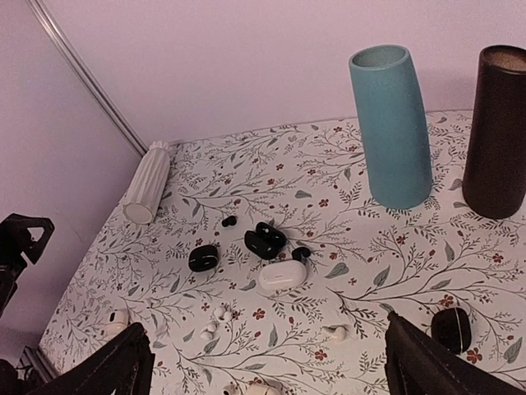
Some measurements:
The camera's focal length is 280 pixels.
Where is the teal cup @ [388, 98] relative to my fingertips, in my own frame in inches? Roughly is fine. Return JSON. Use signs: + is left and up and forward.
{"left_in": -5, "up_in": 3, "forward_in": 8}
